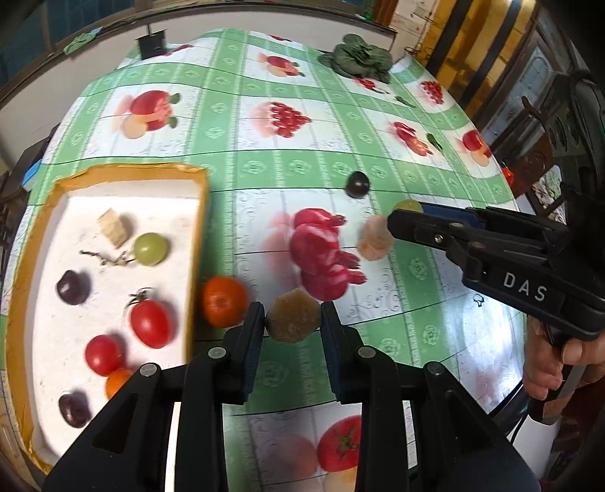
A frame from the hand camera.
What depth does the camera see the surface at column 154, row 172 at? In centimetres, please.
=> The depth is 16.3 centimetres.
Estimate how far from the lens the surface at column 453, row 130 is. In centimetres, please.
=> I'd say 37.4 centimetres.
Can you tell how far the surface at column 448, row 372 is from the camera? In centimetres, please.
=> Maybe 5.9 centimetres.
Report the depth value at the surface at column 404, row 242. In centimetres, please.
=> I'd say 22.2 centimetres.
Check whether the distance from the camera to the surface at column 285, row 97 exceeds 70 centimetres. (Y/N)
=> N
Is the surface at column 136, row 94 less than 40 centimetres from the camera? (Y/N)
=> Y
